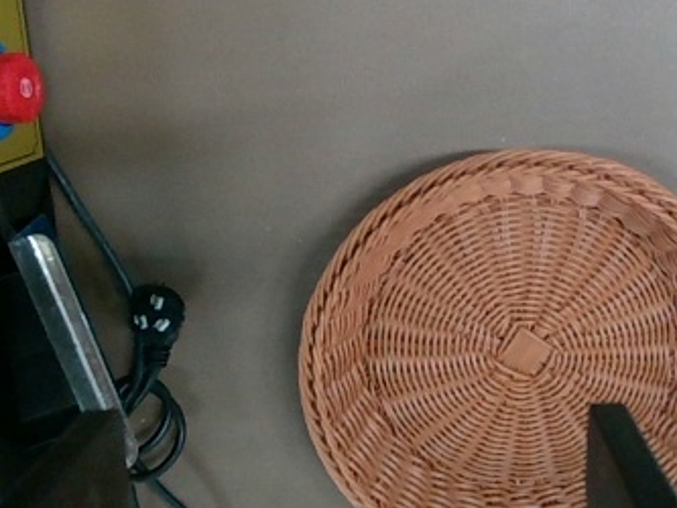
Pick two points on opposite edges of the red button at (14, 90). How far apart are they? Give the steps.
Real size ≈ 3.9 cm
Edge pixels: (14, 53), (14, 122)
Apparent size = 122 - 53 = 69 px
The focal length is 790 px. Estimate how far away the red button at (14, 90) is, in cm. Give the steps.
Depth = focal length · real size / apparent size = 790 · 3.9 / 69 = 44.7 cm
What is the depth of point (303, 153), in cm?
53.0
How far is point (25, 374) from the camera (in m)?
0.46
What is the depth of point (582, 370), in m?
0.54
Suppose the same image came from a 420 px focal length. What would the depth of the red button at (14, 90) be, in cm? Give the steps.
Depth = focal length · real size / apparent size = 420 · 3.9 / 69 = 23.7 cm
